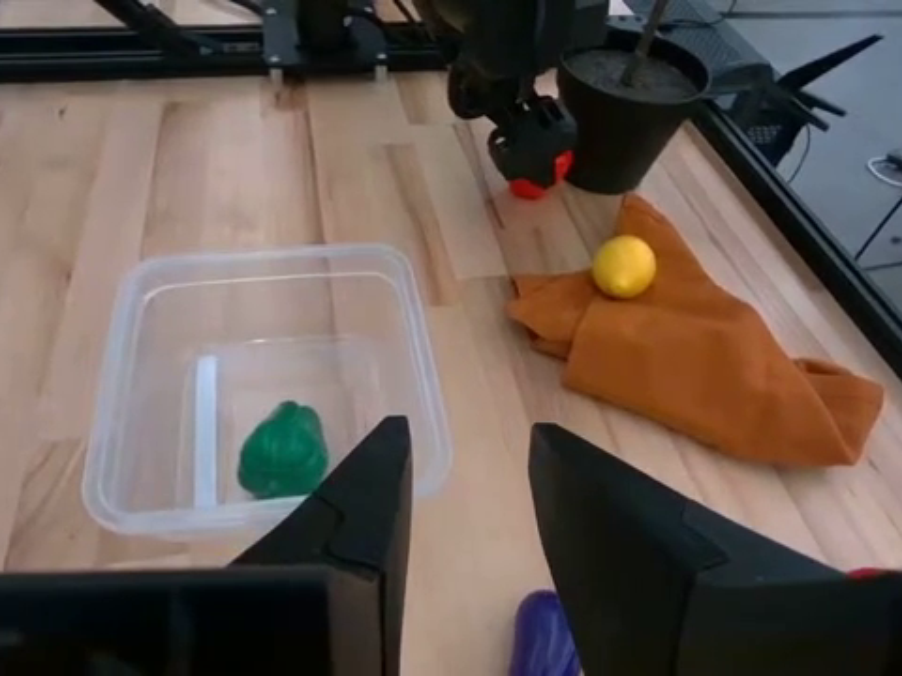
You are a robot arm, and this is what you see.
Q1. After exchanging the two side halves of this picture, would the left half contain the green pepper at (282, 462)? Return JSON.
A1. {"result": "no"}

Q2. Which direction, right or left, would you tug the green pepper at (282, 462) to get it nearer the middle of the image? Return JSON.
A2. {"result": "right"}

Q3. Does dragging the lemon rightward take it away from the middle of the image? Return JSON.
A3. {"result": "yes"}

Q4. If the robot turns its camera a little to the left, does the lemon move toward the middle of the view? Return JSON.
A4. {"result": "no"}

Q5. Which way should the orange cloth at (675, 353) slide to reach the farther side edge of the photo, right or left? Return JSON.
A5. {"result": "left"}

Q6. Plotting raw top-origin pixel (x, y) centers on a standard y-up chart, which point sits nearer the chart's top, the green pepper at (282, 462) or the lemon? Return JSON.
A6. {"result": "the green pepper"}

